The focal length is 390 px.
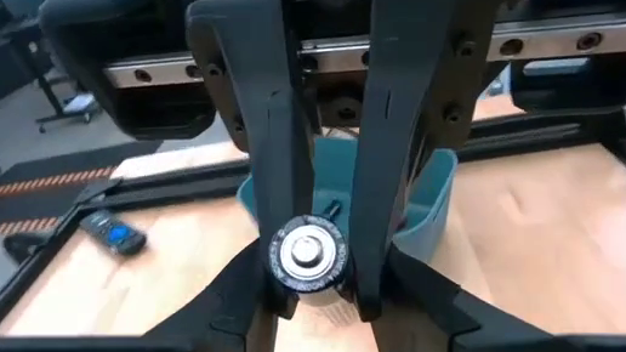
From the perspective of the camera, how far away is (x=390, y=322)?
8.7cm

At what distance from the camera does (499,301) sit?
0.34 m

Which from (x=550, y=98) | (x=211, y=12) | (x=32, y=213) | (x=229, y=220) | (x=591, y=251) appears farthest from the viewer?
(x=32, y=213)

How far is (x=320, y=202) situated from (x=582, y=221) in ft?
0.90

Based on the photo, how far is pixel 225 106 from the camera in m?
0.13

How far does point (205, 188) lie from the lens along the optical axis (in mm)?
577

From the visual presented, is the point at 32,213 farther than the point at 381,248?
Yes

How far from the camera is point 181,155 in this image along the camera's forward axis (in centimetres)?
70.6

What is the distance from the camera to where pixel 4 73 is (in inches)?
133.65

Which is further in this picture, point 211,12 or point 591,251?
point 591,251

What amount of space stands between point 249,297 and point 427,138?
7.9 cm

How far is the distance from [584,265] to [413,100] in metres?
0.35

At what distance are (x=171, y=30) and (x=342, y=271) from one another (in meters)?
0.10

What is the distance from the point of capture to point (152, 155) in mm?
750

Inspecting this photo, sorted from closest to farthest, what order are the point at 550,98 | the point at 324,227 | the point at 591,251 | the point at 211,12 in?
the point at 324,227 → the point at 211,12 → the point at 550,98 → the point at 591,251

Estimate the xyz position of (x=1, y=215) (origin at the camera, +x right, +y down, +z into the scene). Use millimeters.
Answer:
(-2265, 286, 2718)

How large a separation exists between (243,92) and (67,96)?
5288 millimetres

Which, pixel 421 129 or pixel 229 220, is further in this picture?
pixel 229 220

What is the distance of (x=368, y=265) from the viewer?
0.268 ft

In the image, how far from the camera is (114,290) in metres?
0.45

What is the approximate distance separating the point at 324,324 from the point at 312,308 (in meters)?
0.02

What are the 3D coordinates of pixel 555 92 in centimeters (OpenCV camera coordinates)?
(7.9, -2.7, 13.3)

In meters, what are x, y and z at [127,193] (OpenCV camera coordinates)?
(-0.296, 0.028, 0.613)
